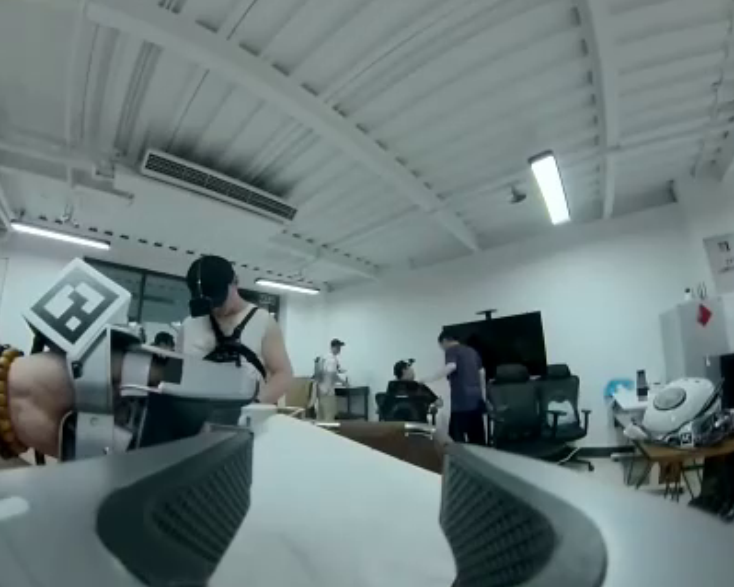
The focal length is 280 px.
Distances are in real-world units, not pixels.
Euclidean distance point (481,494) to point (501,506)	7 mm
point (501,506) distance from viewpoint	46 mm
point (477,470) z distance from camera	56 mm
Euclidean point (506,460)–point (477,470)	8 mm
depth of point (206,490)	48 mm
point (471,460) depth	60 mm
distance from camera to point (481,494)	53 mm
